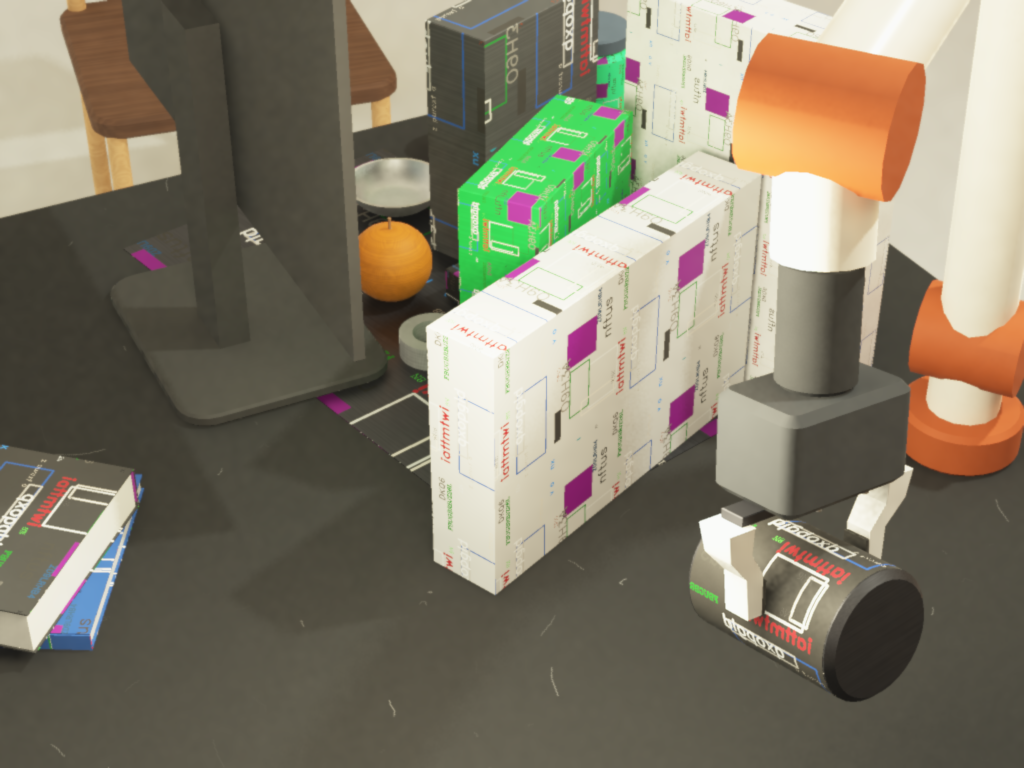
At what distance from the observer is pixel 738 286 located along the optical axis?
1.349 metres

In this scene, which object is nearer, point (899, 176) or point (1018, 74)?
point (899, 176)

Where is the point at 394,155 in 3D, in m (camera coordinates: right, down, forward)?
(-0.109, -0.213, 1.734)

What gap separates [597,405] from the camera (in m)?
1.250

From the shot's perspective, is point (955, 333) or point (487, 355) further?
point (955, 333)

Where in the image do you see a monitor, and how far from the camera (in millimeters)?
[288, 184], 1263 millimeters

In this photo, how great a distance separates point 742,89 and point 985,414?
0.530 metres

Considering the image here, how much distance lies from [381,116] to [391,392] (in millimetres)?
1332

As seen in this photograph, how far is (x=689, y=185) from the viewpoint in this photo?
1297 millimetres

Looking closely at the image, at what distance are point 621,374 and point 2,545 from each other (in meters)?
0.423

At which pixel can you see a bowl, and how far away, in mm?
(393, 186), 1677 mm

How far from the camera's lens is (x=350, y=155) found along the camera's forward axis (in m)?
1.145

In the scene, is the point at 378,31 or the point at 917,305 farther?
the point at 378,31

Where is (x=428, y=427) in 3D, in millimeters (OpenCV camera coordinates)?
(-62, 32, 1390)

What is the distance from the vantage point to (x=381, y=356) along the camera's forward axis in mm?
1448

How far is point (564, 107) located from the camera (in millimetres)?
1343

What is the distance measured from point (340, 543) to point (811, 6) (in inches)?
116.13

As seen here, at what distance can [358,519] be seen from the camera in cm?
130.3

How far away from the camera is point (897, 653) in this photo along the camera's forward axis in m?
0.970
